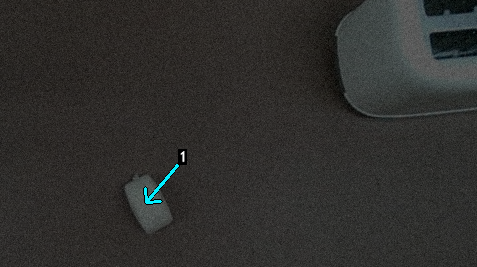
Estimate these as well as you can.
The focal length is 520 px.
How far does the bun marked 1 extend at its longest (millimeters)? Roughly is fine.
63
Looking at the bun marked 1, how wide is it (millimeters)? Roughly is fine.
38
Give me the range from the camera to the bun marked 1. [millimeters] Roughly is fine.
561
